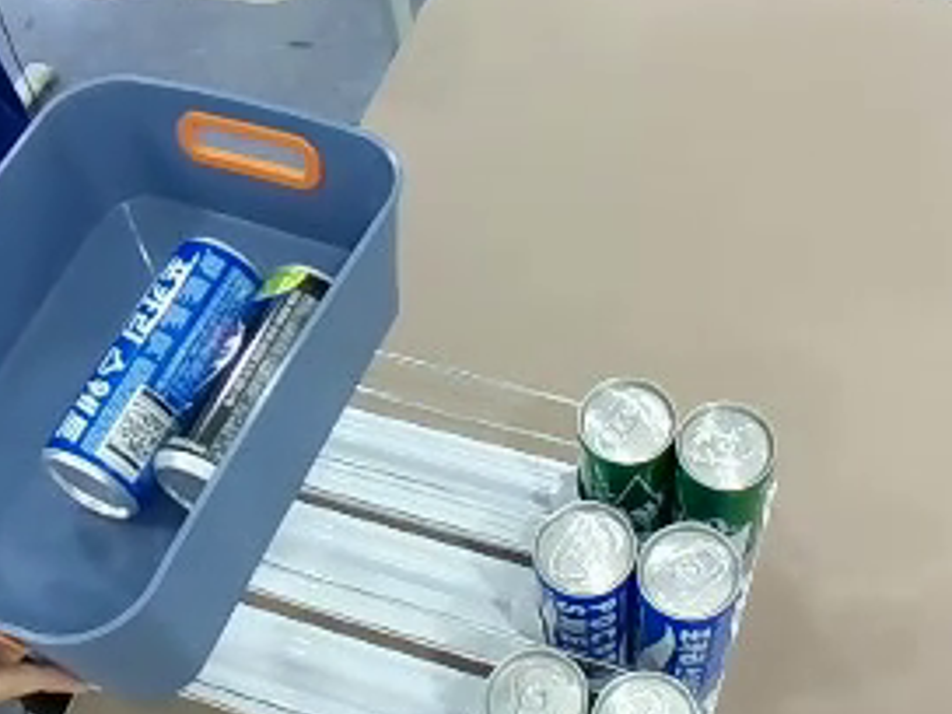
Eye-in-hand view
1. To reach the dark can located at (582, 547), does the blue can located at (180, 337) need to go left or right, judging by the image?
right
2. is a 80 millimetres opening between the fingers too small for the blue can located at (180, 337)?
No.
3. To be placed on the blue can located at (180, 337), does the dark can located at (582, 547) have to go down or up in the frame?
up
